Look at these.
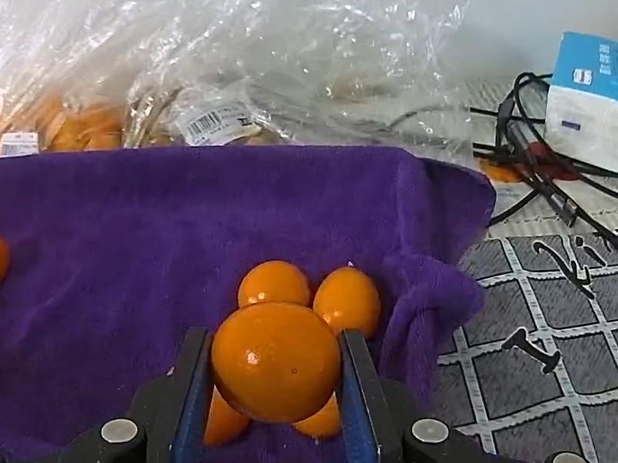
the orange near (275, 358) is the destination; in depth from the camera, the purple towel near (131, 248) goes closer
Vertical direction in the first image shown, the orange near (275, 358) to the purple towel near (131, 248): up.
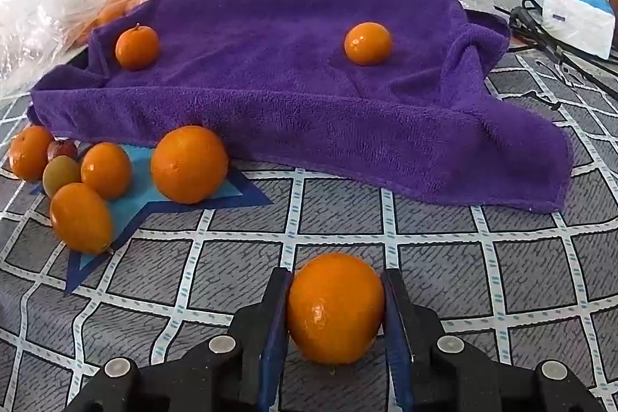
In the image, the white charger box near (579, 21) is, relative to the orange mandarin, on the right.
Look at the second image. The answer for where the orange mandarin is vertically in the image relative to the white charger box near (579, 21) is down.
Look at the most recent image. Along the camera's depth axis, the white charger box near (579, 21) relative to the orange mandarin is farther.
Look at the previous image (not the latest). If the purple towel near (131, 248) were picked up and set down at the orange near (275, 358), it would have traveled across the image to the right.
